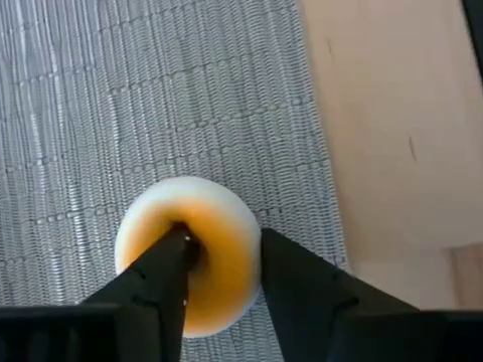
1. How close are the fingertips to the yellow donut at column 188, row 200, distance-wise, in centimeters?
The gap is 2.3 cm.
